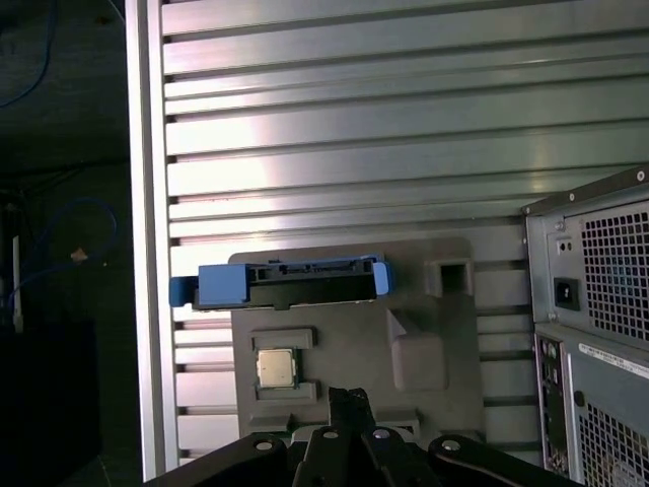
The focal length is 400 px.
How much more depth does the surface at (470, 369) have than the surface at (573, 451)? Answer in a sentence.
The gap is 6.0 cm.
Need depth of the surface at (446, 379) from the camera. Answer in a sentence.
It's about 21.4 cm away.
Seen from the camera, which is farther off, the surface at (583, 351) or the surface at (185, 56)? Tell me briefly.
The surface at (185, 56), by depth.
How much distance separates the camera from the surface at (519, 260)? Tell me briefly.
Somewhere near 35.3 cm.
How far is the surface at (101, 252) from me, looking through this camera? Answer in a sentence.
It's about 123.4 cm away.
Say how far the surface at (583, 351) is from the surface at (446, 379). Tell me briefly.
Straight line: 11.7 cm.
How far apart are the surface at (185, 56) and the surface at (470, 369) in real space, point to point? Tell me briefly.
About 39.2 cm apart.
